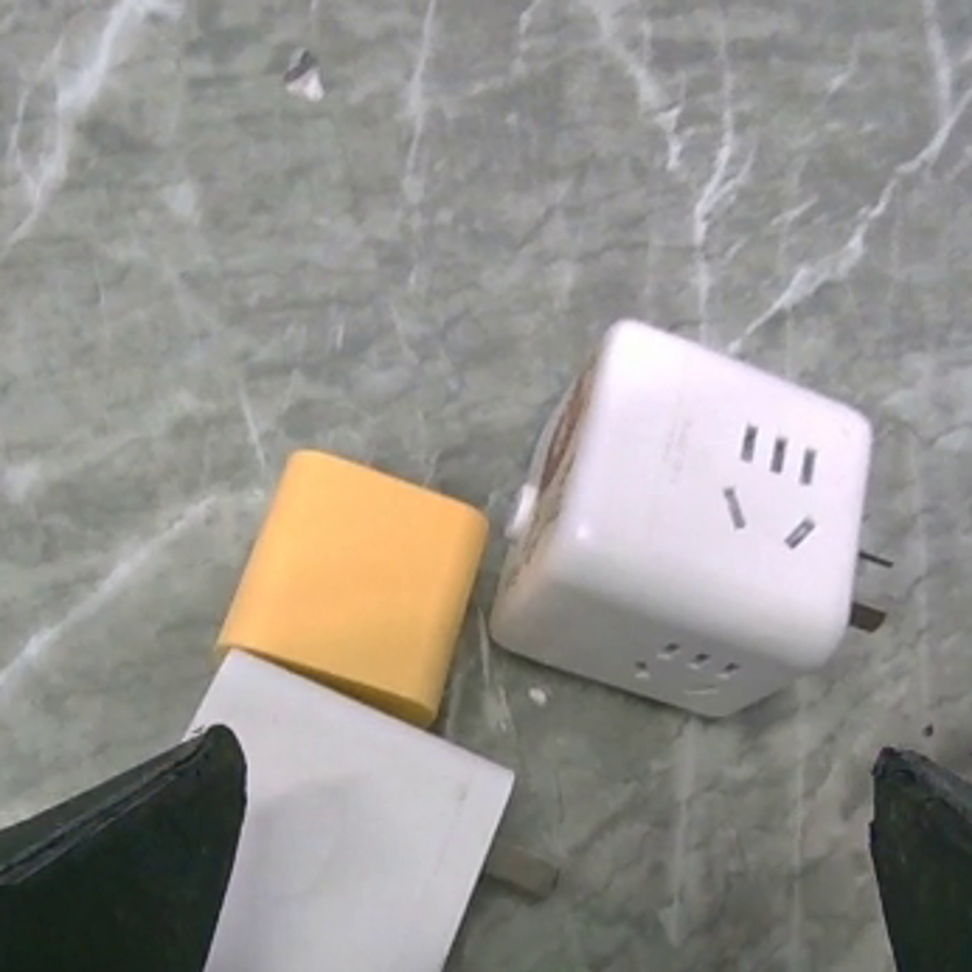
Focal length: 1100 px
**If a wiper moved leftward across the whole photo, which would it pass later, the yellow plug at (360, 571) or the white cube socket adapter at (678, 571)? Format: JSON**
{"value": "the yellow plug"}

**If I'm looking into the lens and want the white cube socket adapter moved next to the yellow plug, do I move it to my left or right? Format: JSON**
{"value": "right"}

